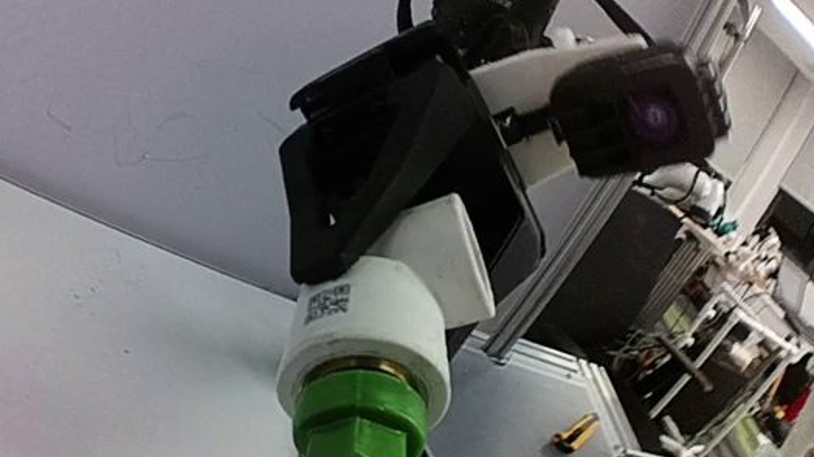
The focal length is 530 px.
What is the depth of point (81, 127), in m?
0.663
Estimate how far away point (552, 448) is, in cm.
68.3
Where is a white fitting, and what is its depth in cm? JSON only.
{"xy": [377, 312], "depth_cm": 10.7}
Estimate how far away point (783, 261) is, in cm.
201.3
